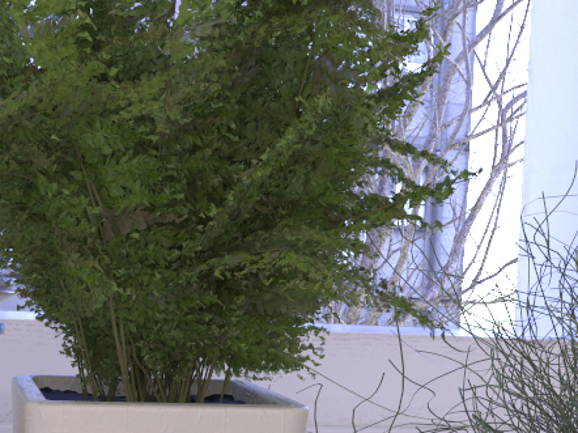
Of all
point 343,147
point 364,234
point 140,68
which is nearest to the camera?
point 140,68

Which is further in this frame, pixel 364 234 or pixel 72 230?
pixel 364 234

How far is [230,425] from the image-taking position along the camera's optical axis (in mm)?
654

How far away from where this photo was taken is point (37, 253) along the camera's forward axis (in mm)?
650

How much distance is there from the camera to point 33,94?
0.55 metres

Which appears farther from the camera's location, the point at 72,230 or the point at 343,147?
the point at 343,147

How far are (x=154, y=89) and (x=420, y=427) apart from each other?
87cm

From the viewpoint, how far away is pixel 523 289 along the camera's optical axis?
5.19 feet

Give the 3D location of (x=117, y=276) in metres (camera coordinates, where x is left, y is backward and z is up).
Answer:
(0.09, -0.63, -0.03)

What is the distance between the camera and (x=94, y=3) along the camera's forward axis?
0.65 meters

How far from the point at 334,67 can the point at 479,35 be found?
2.31 meters

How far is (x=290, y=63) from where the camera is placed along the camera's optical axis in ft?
2.24

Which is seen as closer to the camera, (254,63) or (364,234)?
(254,63)

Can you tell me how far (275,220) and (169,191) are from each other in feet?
0.27

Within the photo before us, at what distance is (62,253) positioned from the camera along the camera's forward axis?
0.63 m

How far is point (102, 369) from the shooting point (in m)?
0.69

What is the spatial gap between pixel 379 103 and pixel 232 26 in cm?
9

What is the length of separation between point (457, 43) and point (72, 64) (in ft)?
15.0

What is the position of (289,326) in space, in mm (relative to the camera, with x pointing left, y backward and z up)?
(0, -748, -71)

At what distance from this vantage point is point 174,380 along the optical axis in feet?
2.32

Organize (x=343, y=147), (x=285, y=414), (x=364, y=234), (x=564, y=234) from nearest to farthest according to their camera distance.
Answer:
(x=285, y=414) → (x=343, y=147) → (x=564, y=234) → (x=364, y=234)

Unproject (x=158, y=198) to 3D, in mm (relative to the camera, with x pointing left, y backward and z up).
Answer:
(72, -646, 10)

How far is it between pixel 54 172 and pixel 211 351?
5.7 inches
